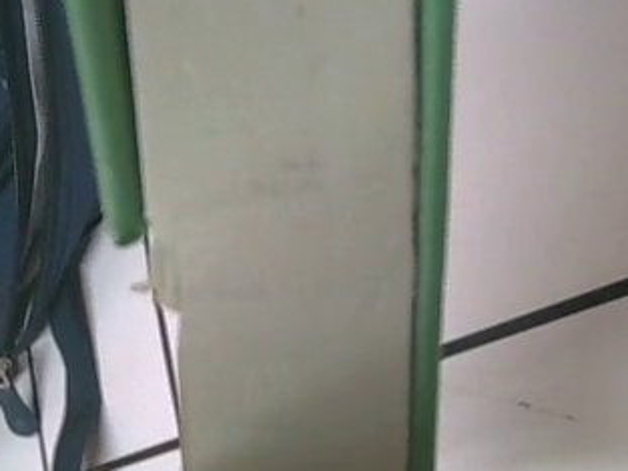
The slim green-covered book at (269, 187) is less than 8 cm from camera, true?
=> yes
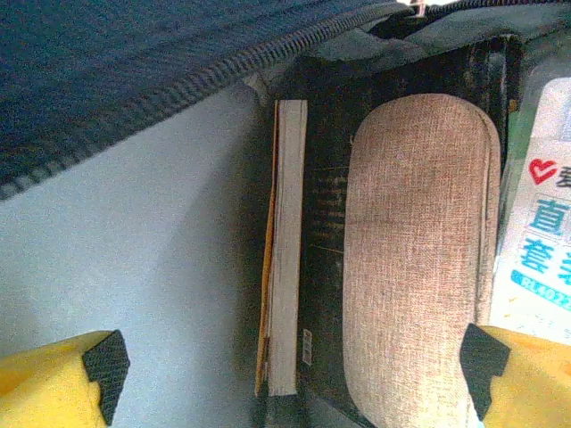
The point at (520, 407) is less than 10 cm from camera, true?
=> yes
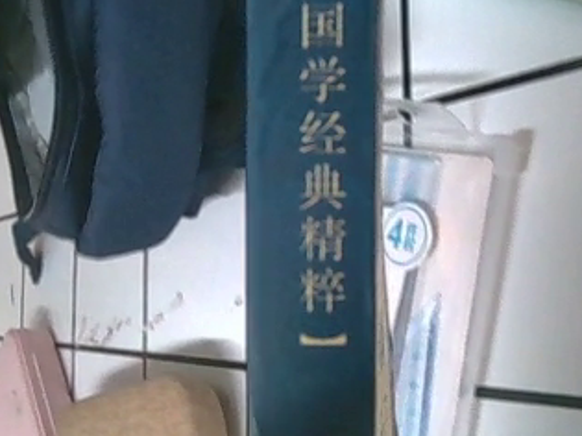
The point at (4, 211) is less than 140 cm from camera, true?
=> yes
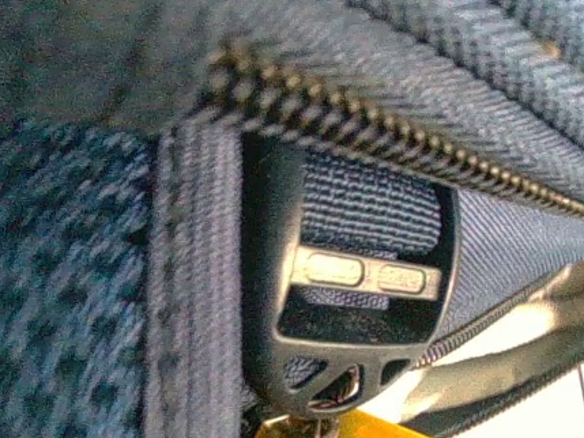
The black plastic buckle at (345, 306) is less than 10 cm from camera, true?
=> yes
